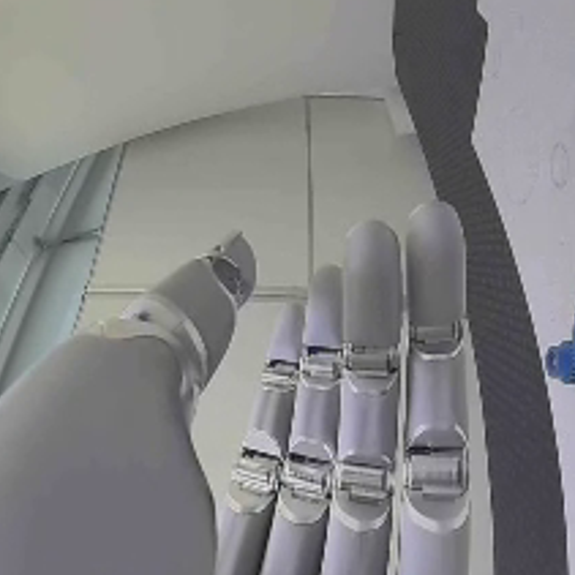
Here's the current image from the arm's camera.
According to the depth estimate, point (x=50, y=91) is 1.105 m from the camera.
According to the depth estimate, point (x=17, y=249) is 1.791 m from the camera.
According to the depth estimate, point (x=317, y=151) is 1.396 m from the camera.
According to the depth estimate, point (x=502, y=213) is 0.312 m from the camera.
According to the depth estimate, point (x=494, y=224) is 0.329 m from the camera.
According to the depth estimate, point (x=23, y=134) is 1.194 m from the camera.
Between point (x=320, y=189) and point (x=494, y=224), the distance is 1.000 m.
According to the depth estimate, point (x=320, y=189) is 1.302 m from the camera.
